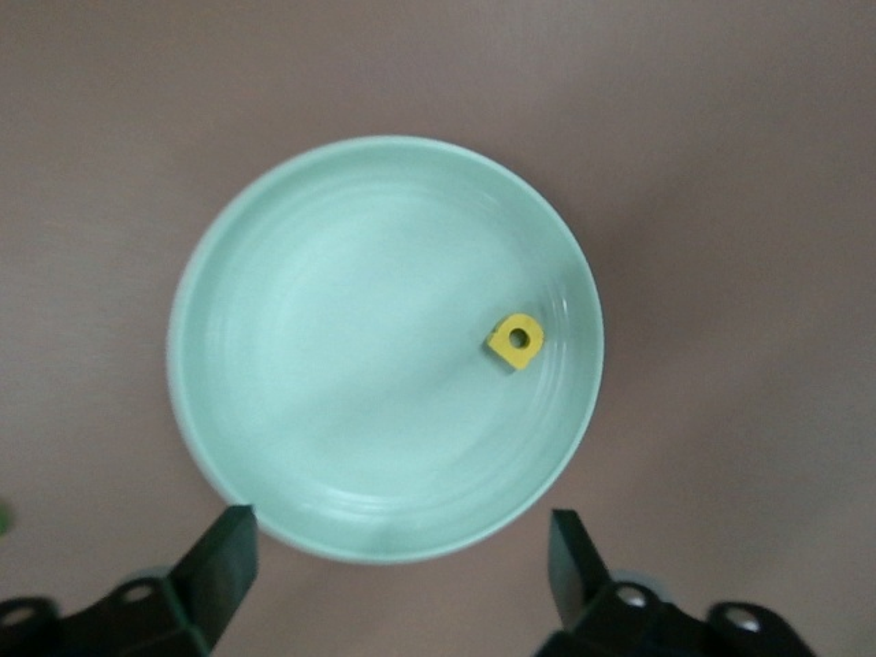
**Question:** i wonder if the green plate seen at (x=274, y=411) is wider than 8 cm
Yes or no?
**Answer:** yes

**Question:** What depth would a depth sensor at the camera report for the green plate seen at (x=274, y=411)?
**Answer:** In this image, the depth of the green plate seen at (x=274, y=411) is roughly 25 cm.

